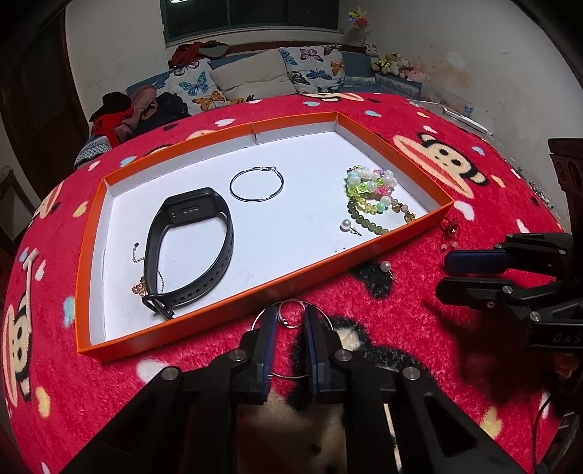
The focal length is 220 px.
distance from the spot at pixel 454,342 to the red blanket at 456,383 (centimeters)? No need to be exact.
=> 3 cm
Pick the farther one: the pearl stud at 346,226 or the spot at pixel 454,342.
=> the pearl stud at 346,226
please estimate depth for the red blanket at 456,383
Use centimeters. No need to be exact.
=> 10 cm
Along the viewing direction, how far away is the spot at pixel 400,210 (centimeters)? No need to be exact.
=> 18 cm
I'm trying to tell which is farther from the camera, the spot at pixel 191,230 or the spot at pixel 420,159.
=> the spot at pixel 420,159
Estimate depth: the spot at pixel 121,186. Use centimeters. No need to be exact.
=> 19 cm
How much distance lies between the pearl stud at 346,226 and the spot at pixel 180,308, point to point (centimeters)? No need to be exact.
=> 13 cm
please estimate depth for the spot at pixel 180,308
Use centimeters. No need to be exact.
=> 13 cm
